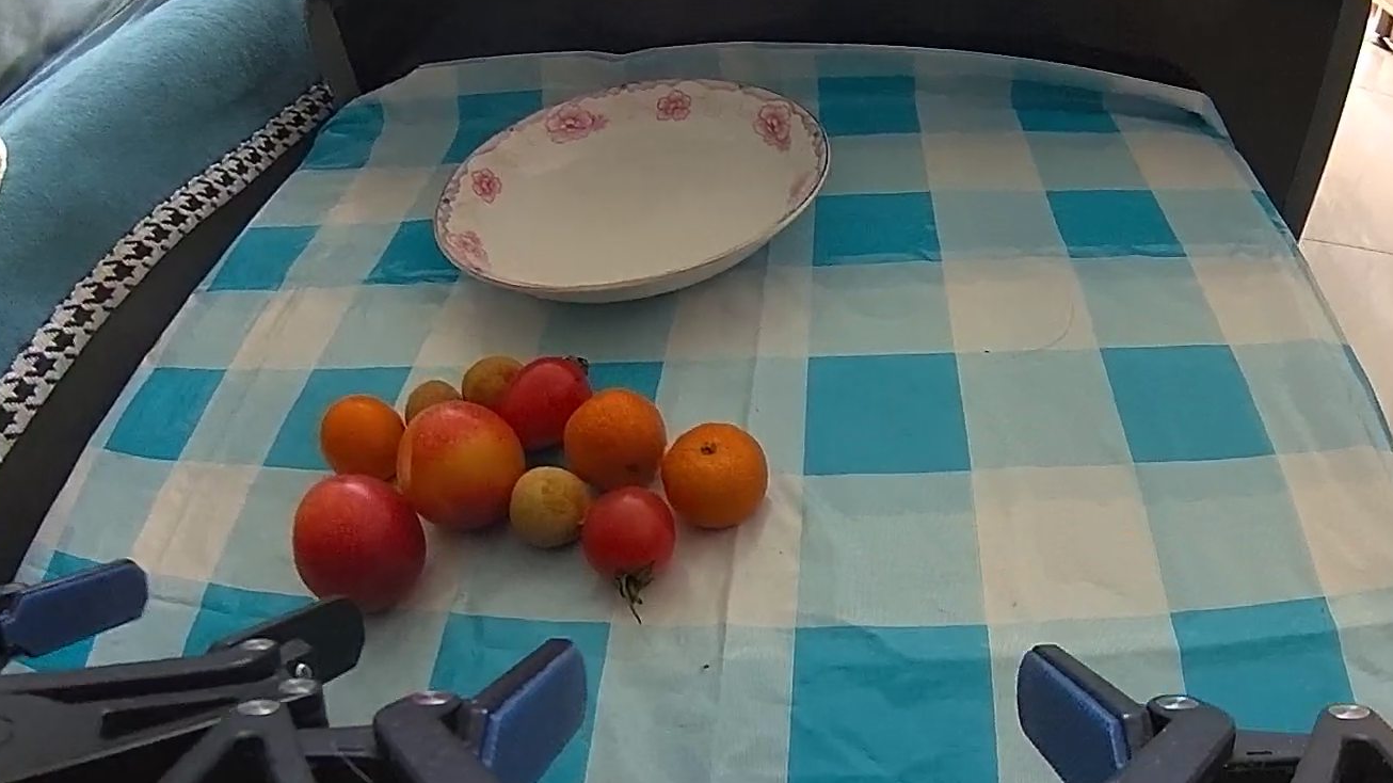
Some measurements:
[request] Would turning the camera left reduce the error in centring the blue-and-white checked cloth seen at x=1044, y=377?
[reply] no
[request] Sharing only one half of the picture, left or right, which half would mostly show the blue-and-white checked cloth seen at x=1044, y=377?
[reply] right
